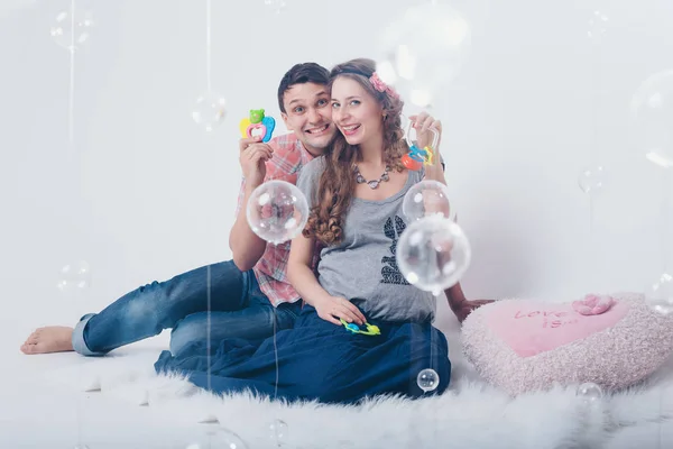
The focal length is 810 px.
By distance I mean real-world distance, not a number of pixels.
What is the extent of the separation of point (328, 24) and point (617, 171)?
83 cm

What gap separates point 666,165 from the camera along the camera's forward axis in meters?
1.74

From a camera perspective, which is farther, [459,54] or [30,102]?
[30,102]

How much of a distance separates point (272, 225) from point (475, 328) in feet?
1.70

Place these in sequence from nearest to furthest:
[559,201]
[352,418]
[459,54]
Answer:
[352,418]
[459,54]
[559,201]

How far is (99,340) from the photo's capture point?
6.42 ft

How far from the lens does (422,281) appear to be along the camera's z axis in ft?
4.98

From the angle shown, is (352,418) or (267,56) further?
(267,56)

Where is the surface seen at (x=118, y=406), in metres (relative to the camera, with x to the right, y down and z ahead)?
(-0.43, 0.36, 1.60)

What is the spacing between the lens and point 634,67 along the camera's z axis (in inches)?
81.5

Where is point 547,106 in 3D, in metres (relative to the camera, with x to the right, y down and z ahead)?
(0.55, -0.31, 2.12)

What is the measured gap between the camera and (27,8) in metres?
2.28

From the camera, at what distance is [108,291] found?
227cm

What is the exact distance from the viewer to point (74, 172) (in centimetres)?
231

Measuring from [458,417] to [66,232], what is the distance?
4.35 ft

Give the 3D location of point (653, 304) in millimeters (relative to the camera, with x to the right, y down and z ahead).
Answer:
(625, 158, 1603)

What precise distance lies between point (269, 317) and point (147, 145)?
0.69 m

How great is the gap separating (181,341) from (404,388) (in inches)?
21.6

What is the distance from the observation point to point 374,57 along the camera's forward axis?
6.53ft

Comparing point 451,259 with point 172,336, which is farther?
point 172,336

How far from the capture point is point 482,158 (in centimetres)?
212

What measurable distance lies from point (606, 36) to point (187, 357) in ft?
4.29

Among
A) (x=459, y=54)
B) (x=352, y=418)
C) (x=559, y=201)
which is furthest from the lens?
(x=559, y=201)
